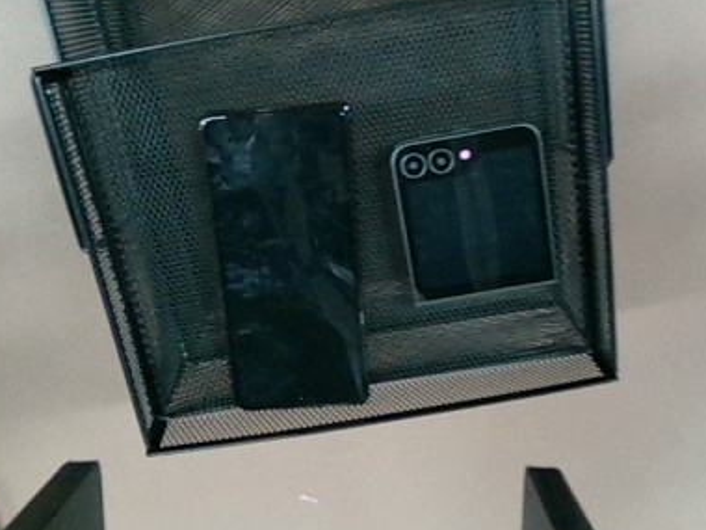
Query: How far must the jaws travel forward to reach the level of the phone at (281, 186)?
A) 21.1 inches
B) 12.5 inches
C) 7.4 inches
Result: C) 7.4 inches
Query: For pointing straight at the phone at (281, 186), is the needed shift up or down in the camera frame?
A) up
B) down
Result: A) up
Query: The phone at (281, 186), left or right of the fingertips, and how much?
A) right 1.1 inches
B) left 1.1 inches
Result: B) left 1.1 inches
